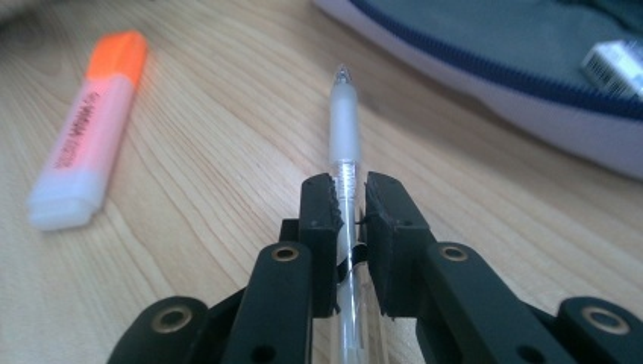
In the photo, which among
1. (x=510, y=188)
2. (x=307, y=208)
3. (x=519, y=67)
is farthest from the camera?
(x=519, y=67)

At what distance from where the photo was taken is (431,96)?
157mm

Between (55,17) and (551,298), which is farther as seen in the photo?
(55,17)

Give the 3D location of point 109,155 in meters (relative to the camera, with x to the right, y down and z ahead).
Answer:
(-0.093, -0.011, 0.144)

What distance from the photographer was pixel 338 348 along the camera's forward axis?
0.080m

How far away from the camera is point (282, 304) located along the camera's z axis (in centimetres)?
5.6

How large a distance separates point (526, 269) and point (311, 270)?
8.4 centimetres

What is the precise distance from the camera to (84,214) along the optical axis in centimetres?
12.9

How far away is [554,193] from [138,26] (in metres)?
0.251

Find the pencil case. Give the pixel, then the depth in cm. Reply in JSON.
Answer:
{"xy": [531, 91], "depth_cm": 10.9}

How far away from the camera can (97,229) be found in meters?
0.132

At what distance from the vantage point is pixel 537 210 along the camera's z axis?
0.396ft

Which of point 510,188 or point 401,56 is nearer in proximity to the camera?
point 510,188

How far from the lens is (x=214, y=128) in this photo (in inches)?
6.21

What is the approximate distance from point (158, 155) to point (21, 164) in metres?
0.068

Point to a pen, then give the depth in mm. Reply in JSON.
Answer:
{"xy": [343, 129], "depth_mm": 114}

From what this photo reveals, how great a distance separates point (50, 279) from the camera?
0.400 feet

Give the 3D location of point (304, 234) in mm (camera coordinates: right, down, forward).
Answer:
(-4, 12, 74)

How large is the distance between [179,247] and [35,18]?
0.759ft
